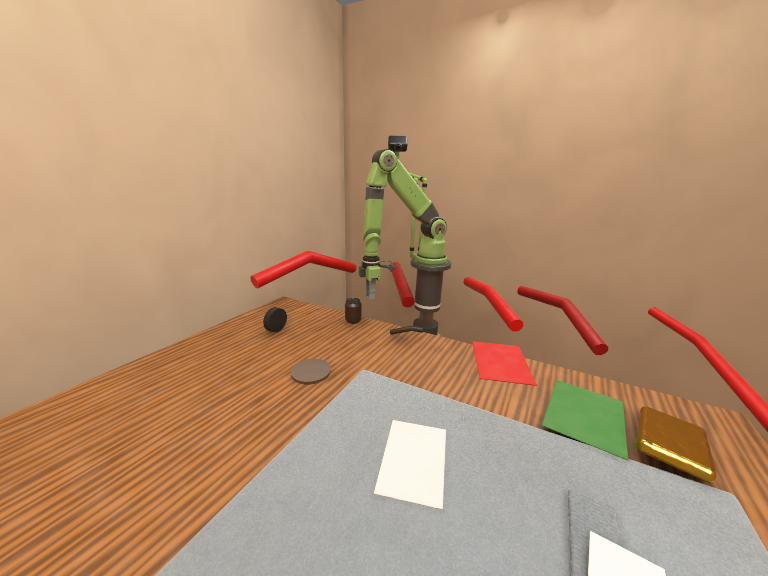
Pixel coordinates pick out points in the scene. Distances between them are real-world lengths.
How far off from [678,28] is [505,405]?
167.9 cm

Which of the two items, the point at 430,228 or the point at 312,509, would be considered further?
the point at 430,228

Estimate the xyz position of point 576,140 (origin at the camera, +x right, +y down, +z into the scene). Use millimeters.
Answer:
(937, -718, 1527)

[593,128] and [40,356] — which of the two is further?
[593,128]

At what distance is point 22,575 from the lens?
17.77 inches

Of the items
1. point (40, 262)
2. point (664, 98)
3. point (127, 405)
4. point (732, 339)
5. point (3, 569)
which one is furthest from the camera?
point (732, 339)

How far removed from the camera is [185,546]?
0.47m

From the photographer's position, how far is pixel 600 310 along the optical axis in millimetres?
1692

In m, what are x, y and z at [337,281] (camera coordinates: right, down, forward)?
(-0.345, -0.048, 2.329)

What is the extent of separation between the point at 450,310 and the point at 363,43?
1710 mm

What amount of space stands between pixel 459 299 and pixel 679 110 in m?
1.33

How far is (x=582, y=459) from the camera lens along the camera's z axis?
0.63m

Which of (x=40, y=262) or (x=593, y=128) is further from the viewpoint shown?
(x=593, y=128)

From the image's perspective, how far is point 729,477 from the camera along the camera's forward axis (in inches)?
25.00

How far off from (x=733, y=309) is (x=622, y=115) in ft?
3.37

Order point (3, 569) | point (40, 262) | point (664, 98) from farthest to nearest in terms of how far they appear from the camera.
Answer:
point (664, 98)
point (40, 262)
point (3, 569)

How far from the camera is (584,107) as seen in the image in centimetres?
147.7

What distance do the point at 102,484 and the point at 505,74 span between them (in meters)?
2.09

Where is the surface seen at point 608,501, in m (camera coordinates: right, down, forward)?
(0.395, 0.375, 0.551)

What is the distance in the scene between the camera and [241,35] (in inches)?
52.63

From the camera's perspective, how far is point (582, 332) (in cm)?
109.5

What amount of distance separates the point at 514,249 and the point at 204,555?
5.874 feet

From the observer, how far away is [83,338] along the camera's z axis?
1.04 meters
